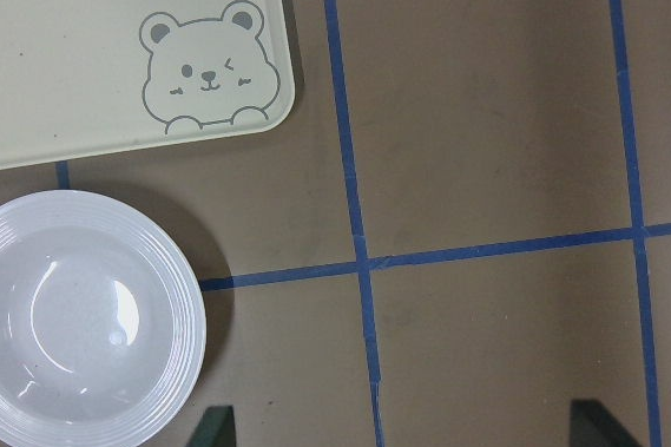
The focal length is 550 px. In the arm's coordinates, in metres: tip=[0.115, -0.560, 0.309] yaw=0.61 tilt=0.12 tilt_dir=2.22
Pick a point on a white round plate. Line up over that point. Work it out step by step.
White round plate: at (79, 324)
Where the gripper would land: (375, 286)
Gap right in the image ≈ -0.257 m
Gap up in the image ≈ -0.028 m
Image right, in the arm's axes = (cos(yaw), sin(yaw)) = (cos(0.61), sin(0.61)) = (0.820, 0.573)
Image up, in the arm's axes = (-sin(yaw), cos(yaw)) = (-0.573, 0.820)
Move = gap right × image right + gap up × image up = -0.257 × (0.820, 0.573) + (-0.028) × (-0.573, 0.820) = (-0.195, -0.170) m
Goal = tip + move = (0.115, -0.560) + (-0.195, -0.170) = (-0.080, -0.730) m
Length of the move = √((-0.195)² + (-0.170)²) = 0.259 m
Already lined up (within 0.02 m)? 0.259 ≥ 0.02, so no
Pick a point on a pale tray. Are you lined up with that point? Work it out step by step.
Pale tray: at (98, 30)
Where the gripper would land: (375, 286)
Gap right in the image ≈ -0.229 m
Gap up in the image ≈ 0.222 m
Image right, in the arm's axes = (cos(yaw), sin(yaw)) = (cos(0.61), sin(0.61)) = (0.820, 0.573)
Image up, in the arm's axes = (-sin(yaw), cos(yaw)) = (-0.573, 0.820)
Move = gap right × image right + gap up × image up = -0.229 × (0.820, 0.573) + 0.222 × (-0.573, 0.820) = (-0.315, 0.051) m
Goal = tip + move = (0.115, -0.560) + (-0.315, 0.051) = (-0.200, -0.509) m
Length of the move = √((-0.315)² + 0.051²) = 0.319 m
Lined up (within 0.02 m)? 0.319 ≥ 0.02, so no
